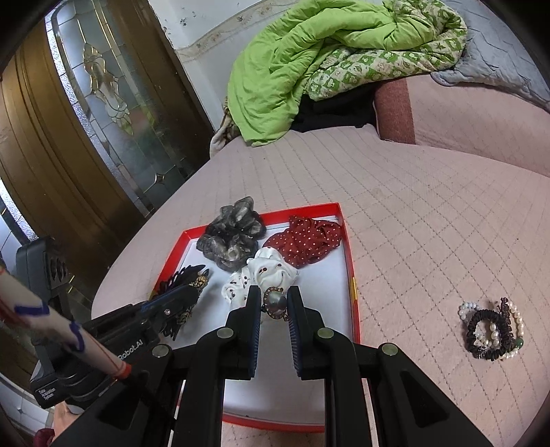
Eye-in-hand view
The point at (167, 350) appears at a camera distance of 6.4 centimeters.
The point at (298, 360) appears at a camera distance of 6.8 centimeters.
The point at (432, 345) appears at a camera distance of 13.9 centimeters.
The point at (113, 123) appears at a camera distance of 61.2 centimeters.
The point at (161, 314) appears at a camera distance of 14.8 centimeters.
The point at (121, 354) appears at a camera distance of 9.2 centimeters.
